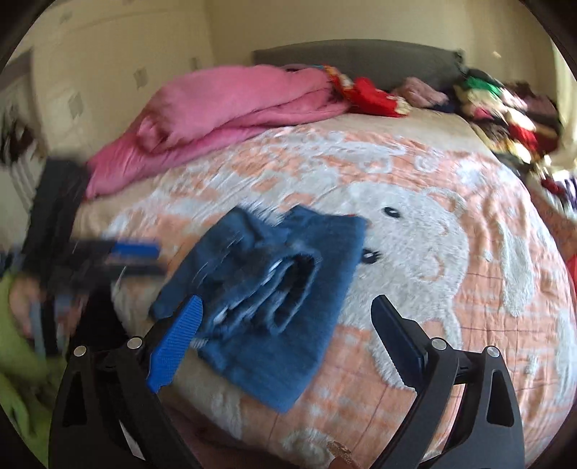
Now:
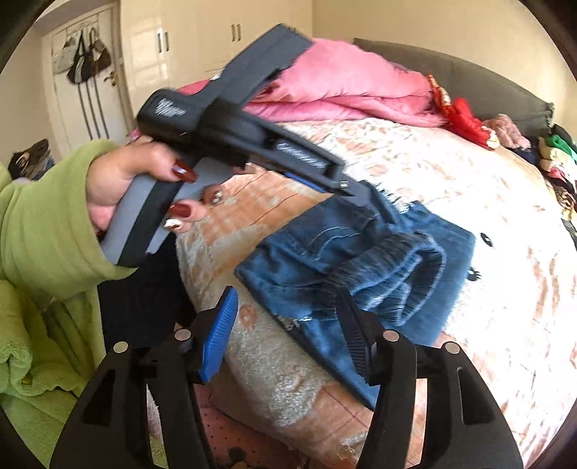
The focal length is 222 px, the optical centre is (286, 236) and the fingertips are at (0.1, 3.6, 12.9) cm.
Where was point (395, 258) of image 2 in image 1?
[257, 274]
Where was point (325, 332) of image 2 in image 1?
[219, 352]
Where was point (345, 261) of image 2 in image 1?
[215, 289]
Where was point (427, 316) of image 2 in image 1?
[312, 315]
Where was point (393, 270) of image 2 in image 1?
[258, 284]
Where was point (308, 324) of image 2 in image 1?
[204, 347]
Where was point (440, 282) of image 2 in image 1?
[317, 280]
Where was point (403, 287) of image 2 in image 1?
[274, 296]
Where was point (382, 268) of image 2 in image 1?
[246, 286]
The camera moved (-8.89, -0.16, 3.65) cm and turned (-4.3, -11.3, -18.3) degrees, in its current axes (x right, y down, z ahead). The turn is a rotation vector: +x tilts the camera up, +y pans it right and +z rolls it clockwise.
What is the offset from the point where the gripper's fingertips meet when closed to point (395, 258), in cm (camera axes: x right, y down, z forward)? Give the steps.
Same point in image 1: (257, 274)
Lens distortion: too large to triangulate
Estimated depth: about 16.4 cm
Right of the camera: about 8.8 cm
Down from the camera: about 1.8 cm
Offset = (right, down, depth) - fingertips = (8.8, 1.8, 16.4) - (0.1, 3.6, 12.9) = (8.7, -1.8, 3.5) cm
Between the fingers? no
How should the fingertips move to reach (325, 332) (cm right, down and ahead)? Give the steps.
Same point in image 1: (219, 352)
Lens distortion: too large to triangulate
Estimated depth: about 17.2 cm
Right of the camera: about 3.3 cm
Down from the camera: about 8.1 cm
Offset = (right, down, depth) - fingertips = (3.3, 8.1, 17.2) - (0.1, 3.6, 12.9) = (3.2, 4.5, 4.3) cm
Between the fingers? no
